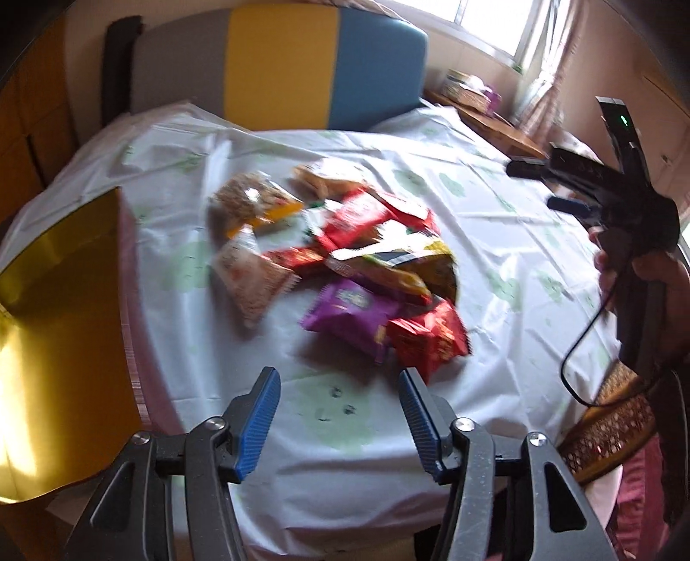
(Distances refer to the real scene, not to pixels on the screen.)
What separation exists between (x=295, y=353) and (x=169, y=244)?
16.4 cm

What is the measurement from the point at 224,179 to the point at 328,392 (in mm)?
280

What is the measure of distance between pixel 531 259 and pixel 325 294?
0.325m

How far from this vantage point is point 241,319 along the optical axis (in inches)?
7.48

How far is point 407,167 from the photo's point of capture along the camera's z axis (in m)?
0.375

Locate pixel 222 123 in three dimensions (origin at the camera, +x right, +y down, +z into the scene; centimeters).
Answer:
(-34.9, -53.5, 61.0)

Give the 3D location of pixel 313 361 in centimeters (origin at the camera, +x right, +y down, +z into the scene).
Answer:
(-1.7, 4.2, 18.0)

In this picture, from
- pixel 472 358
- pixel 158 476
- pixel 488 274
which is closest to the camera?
pixel 158 476

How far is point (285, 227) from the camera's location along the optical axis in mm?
251

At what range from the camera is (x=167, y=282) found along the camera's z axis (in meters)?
0.192

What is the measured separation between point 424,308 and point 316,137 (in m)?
0.360

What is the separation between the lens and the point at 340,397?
0.169 meters

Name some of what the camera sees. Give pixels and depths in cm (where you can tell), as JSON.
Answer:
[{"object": "red packet", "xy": [427, 341], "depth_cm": 17.4}, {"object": "gold-lined box", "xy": [56, 328]}, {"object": "purple packet", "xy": [352, 315], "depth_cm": 17.3}]

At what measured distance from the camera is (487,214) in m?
0.357

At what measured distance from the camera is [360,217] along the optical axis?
22.6 centimetres

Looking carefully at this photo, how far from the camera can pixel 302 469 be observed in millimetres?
139

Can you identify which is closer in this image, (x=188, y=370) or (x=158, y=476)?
(x=158, y=476)

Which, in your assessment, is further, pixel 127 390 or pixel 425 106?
pixel 425 106
